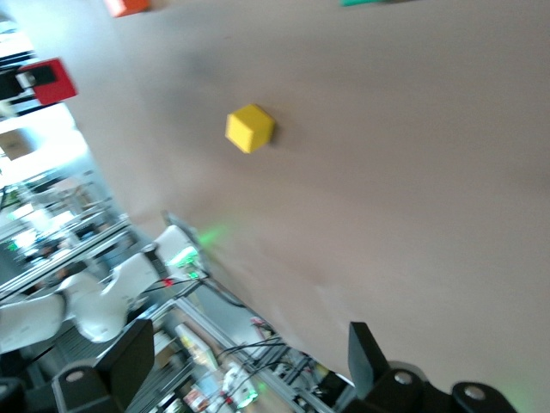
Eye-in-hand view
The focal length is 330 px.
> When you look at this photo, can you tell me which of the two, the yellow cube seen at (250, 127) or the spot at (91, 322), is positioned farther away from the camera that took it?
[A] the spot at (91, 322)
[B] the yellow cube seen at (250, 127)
[A]
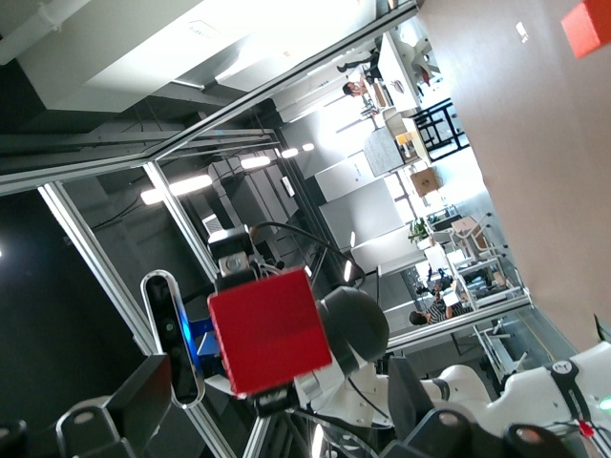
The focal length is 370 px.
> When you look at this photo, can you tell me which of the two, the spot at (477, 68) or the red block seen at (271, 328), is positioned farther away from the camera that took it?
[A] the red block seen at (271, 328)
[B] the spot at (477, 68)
[B]
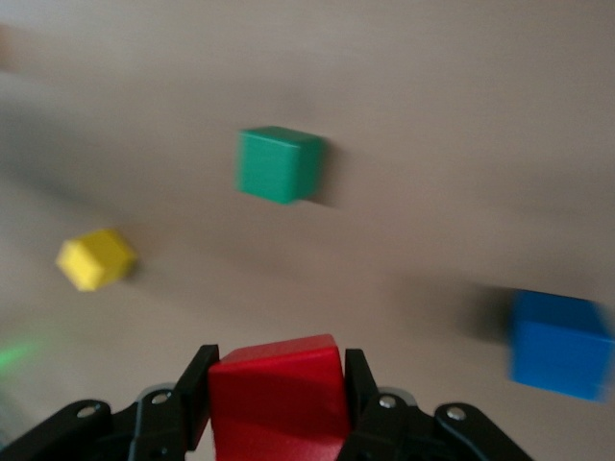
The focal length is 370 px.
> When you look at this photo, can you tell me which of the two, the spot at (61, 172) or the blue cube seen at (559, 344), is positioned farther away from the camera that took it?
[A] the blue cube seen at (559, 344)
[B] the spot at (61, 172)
[B]
